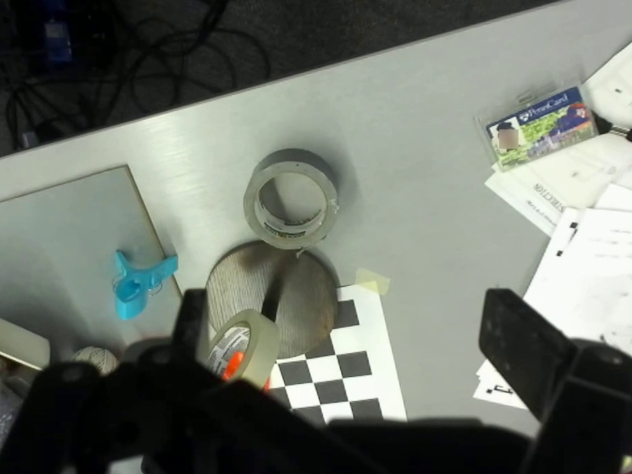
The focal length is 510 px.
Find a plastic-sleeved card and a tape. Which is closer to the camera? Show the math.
Plastic-sleeved card: pixel (552, 124), depth ≈ 50.8 cm
Tape: pixel (290, 234), depth ≈ 57.2 cm
Depths: 50.8 < 57.2
Answer: plastic-sleeved card
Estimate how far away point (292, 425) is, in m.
0.087
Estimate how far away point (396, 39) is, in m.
1.217
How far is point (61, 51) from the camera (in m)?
1.163
